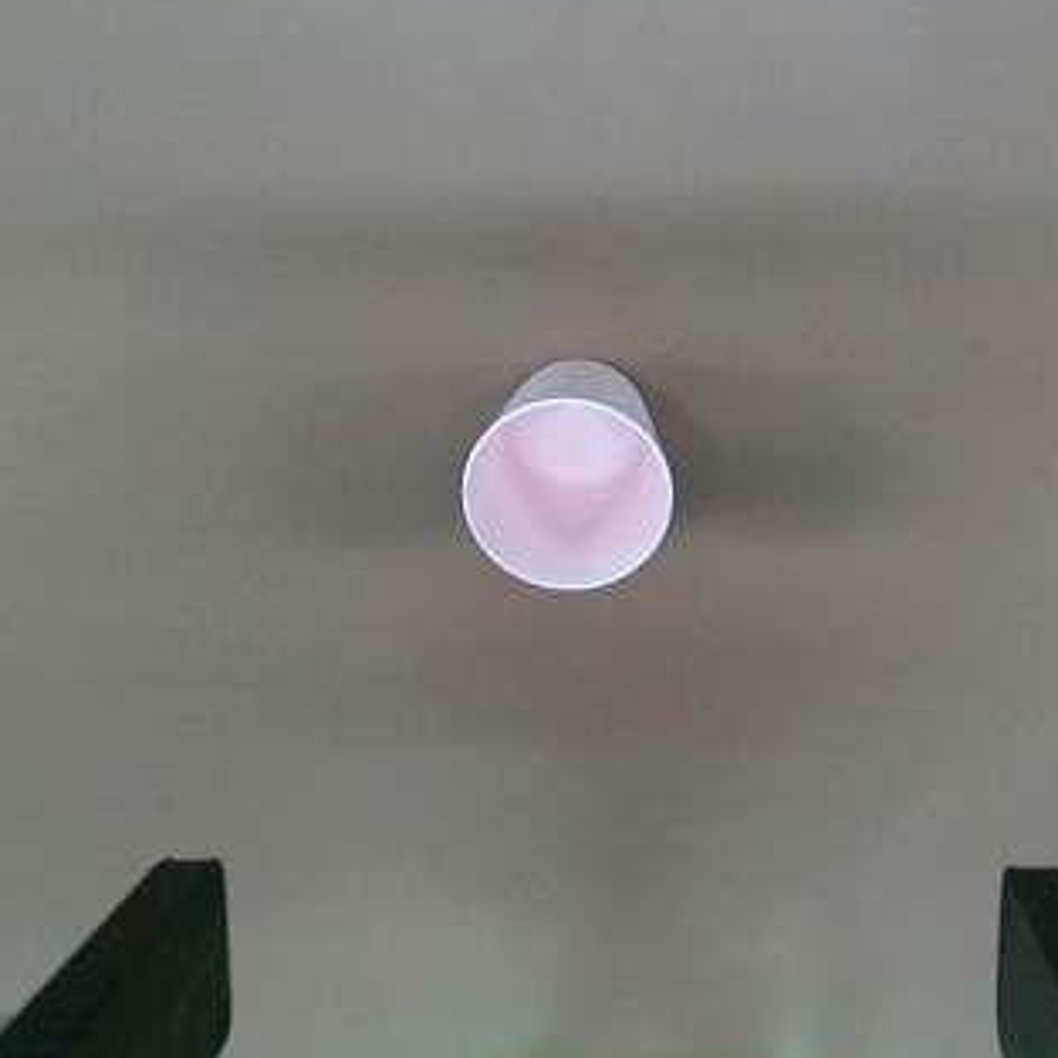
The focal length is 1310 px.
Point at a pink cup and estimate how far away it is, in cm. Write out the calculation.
Pixel: (569, 471)
Edge pixels: (567, 363), (567, 589)
Apparent size = 589 - 363 = 226 px
Physical size ≈ 8.9 cm
Distance from the camera = focal length × physical size / apparent size = 1310 × 8.9 / 226 = 51.6 cm
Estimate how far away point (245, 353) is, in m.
0.54
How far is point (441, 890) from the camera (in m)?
0.63
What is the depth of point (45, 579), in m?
0.56
